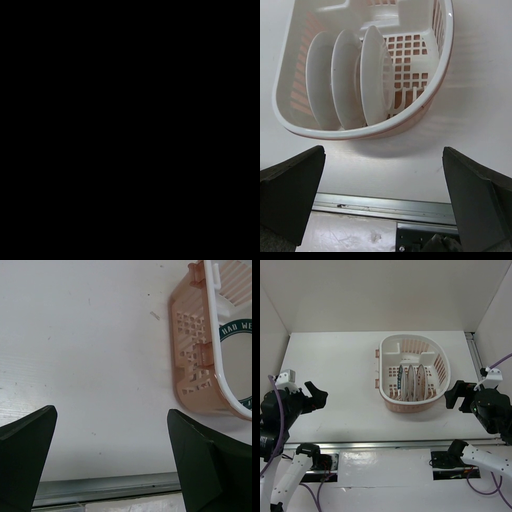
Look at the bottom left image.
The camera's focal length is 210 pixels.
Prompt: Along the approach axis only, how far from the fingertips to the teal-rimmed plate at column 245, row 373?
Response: That'd be 0.206 metres.

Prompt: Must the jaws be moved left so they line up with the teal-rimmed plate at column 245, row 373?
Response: No

